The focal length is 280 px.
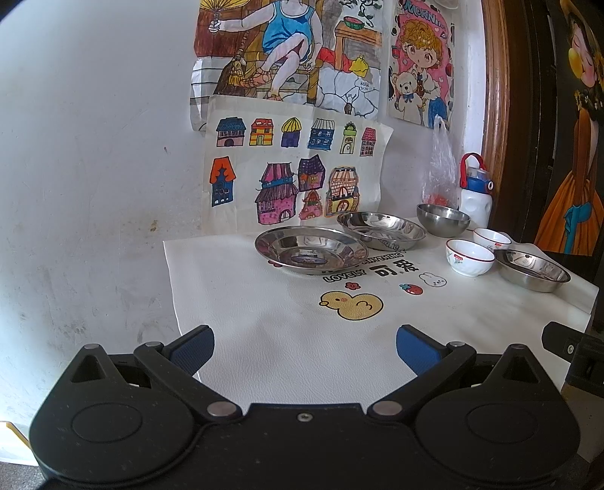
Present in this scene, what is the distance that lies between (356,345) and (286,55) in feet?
1.525

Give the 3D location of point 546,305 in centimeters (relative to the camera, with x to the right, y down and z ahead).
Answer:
(37.8, 7.1, 31.7)

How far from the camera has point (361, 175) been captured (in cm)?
57.6

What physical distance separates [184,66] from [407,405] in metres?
0.480

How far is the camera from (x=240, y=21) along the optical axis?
32.6 cm

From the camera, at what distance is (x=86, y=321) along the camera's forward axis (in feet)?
1.317

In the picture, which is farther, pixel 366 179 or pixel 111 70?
pixel 366 179

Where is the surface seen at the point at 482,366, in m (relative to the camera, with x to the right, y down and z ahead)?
(0.063, 0.038, 0.080)

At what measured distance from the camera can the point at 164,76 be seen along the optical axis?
1.063 ft

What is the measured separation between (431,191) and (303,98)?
1.245 ft

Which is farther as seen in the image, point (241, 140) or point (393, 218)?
point (393, 218)

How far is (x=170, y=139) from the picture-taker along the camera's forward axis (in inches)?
14.72

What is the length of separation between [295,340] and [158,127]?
0.366 metres

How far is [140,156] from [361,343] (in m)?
0.402

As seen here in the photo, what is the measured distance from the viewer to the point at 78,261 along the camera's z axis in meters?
0.363

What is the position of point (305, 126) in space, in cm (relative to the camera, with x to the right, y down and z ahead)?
(0.2, -24.1, 46.9)

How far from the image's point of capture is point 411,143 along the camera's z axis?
61.1cm

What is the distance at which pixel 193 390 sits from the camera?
6.5 cm

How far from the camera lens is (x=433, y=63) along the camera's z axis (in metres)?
0.543

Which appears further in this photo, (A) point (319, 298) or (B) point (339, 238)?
(B) point (339, 238)

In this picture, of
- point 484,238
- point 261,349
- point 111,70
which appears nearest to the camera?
point 261,349

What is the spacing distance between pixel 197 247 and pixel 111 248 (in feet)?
0.508

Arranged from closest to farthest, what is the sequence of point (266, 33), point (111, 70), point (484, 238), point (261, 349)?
1. point (261, 349)
2. point (111, 70)
3. point (266, 33)
4. point (484, 238)
